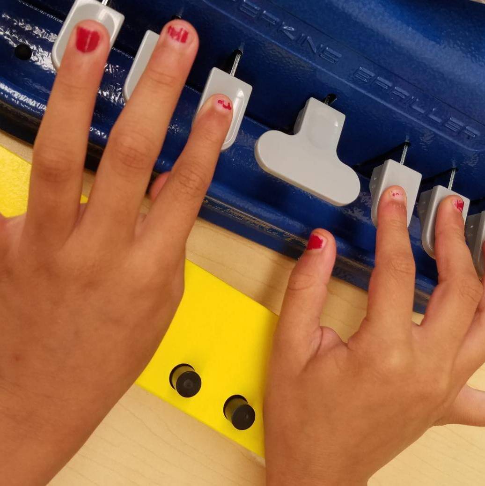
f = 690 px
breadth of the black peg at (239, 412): 1.1 centimeters
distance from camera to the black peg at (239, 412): 28.1 centimeters
